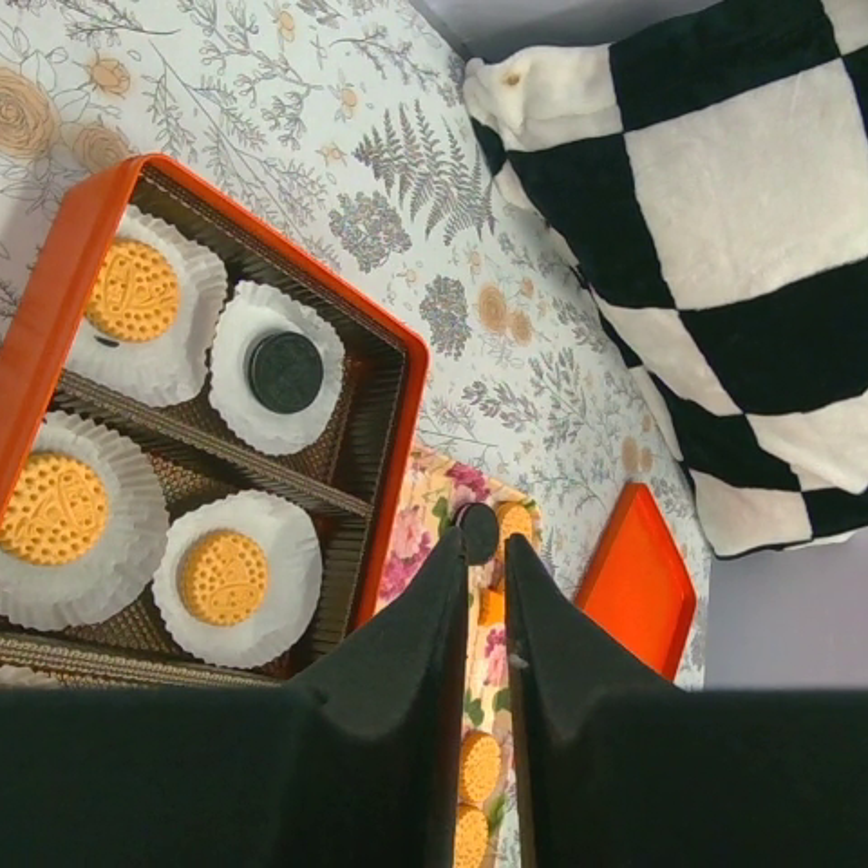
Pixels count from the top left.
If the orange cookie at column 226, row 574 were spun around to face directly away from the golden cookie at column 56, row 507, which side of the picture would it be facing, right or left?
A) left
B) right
B)
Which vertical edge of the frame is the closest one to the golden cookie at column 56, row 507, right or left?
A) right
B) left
B)
